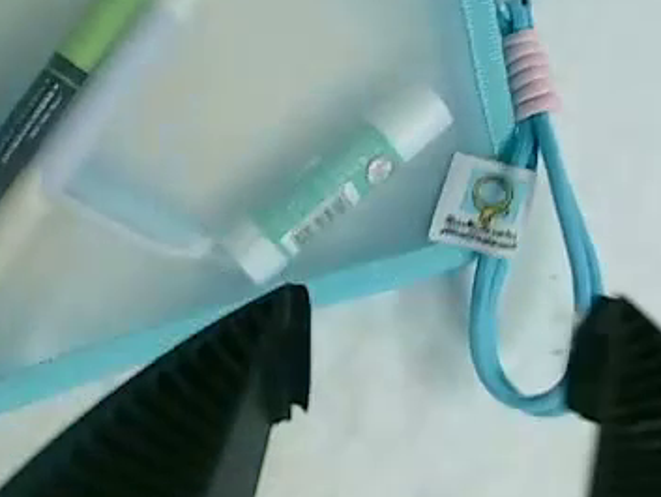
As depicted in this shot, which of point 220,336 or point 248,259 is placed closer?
point 220,336

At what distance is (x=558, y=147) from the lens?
0.933 ft

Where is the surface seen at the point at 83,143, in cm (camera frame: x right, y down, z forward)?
(-7.6, -3.2, 26.0)

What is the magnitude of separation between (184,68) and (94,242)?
6.2 cm

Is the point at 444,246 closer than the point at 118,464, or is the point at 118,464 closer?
the point at 118,464

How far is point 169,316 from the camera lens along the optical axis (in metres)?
0.27

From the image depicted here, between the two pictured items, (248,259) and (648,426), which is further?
(248,259)

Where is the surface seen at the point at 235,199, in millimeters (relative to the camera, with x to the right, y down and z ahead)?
(-31, -16, 274)

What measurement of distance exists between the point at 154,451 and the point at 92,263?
7.03 inches

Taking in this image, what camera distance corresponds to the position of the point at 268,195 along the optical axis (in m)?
0.28

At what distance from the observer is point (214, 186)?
0.27 meters

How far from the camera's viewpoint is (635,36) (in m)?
0.29

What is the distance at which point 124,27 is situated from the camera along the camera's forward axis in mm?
260

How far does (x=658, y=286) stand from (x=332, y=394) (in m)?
0.12

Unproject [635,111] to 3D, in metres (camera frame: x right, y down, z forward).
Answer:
(0.109, -0.049, 0.295)

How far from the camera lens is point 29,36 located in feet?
0.84

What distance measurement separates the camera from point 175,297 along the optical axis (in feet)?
0.90

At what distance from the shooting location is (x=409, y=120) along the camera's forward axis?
0.28m

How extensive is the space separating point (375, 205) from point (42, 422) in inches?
4.93

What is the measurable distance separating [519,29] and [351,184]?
0.260 feet

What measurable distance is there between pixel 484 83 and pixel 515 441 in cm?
12.4
